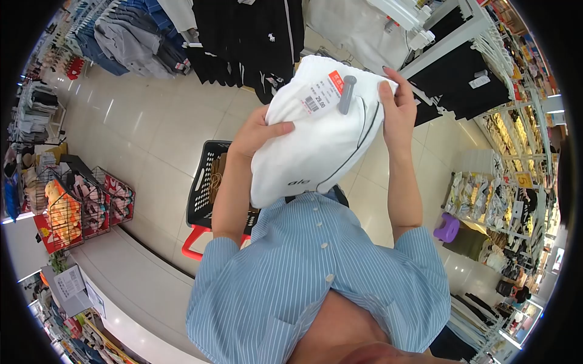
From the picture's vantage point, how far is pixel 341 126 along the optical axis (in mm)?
269

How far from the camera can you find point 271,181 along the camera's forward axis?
354mm

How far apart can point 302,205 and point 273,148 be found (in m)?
0.231

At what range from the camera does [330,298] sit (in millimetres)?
180

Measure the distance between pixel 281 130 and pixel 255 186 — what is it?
5.11 inches

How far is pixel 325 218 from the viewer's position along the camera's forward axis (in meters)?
0.388

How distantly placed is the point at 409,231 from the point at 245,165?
36.4 centimetres

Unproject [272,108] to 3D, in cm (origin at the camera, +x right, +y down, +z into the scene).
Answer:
(-2.4, -11.1, 26.6)

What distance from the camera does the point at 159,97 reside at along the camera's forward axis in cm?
128.0

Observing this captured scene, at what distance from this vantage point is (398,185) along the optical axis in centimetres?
31.7

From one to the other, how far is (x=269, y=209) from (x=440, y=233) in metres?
2.075

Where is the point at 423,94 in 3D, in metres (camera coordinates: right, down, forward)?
(0.535, -0.348, 0.535)

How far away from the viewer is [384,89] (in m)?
0.233

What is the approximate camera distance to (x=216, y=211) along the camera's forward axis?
364 millimetres

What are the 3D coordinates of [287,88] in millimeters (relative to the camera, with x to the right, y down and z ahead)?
(-1, -137, 249)

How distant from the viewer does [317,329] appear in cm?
14.3

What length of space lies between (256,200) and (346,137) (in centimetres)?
22.6

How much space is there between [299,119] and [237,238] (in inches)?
11.42
